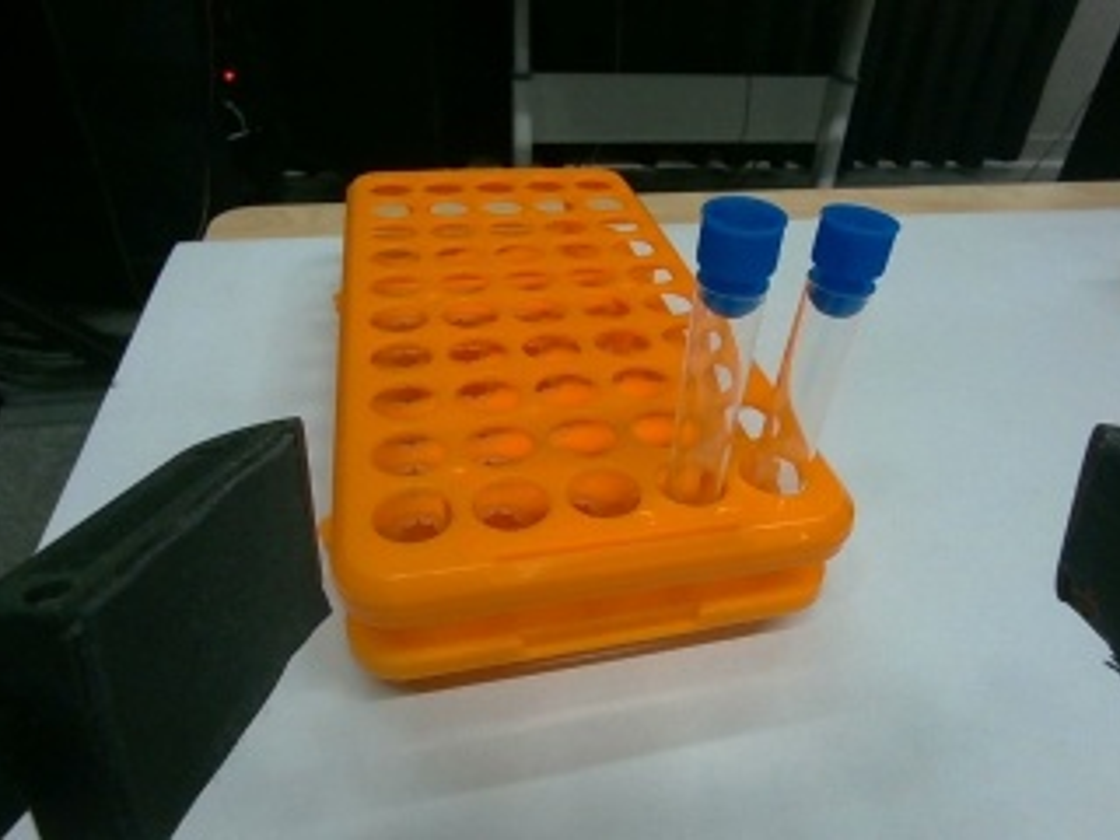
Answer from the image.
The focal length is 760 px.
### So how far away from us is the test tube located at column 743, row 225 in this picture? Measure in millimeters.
140

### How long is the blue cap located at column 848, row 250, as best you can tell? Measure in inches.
0.9

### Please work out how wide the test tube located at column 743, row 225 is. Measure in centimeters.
1.4

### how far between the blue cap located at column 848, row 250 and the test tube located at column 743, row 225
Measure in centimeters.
2.7

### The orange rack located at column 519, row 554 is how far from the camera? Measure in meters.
0.169

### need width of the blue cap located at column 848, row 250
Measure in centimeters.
1.4

